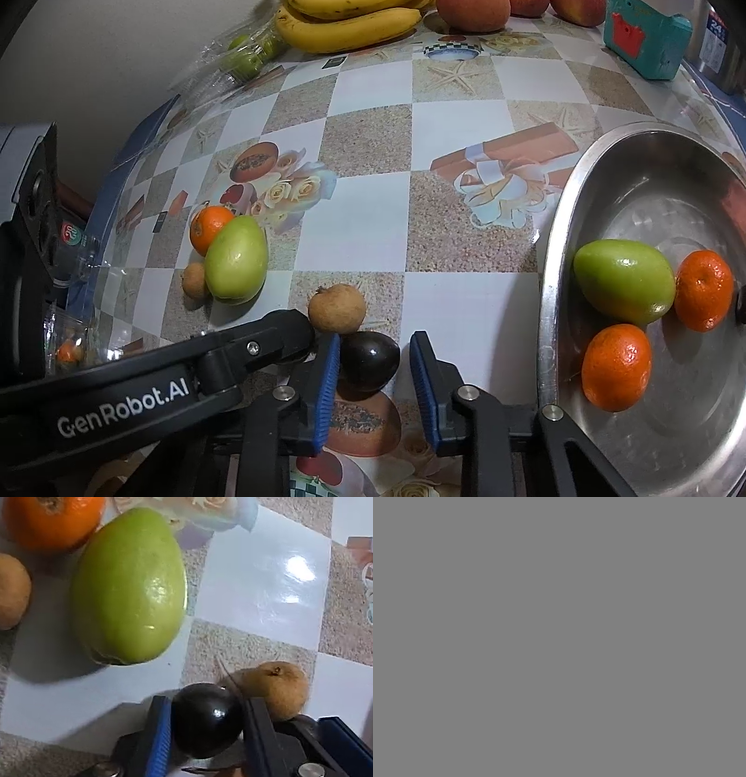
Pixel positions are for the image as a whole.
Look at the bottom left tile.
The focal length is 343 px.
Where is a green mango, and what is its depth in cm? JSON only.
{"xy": [130, 587], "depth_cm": 9.8}
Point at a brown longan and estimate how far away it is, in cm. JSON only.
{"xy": [279, 687], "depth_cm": 12.9}
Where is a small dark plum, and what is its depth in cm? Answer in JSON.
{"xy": [207, 721], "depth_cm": 11.7}
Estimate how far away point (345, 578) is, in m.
0.18
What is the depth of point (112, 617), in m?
0.10
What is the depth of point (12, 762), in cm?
10.8
